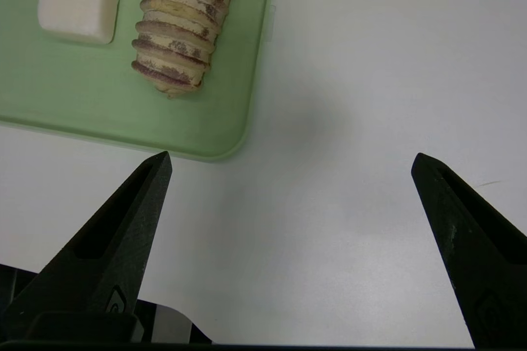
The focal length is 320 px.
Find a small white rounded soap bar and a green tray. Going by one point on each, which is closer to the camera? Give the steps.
Small white rounded soap bar: pixel (79, 20), depth ≈ 26.4 cm
Green tray: pixel (31, 79), depth ≈ 30.3 cm
Comparison: 26.4 < 30.3
Closer: small white rounded soap bar
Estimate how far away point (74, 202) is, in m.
0.305
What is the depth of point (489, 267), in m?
0.075
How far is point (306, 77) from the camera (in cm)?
26.9
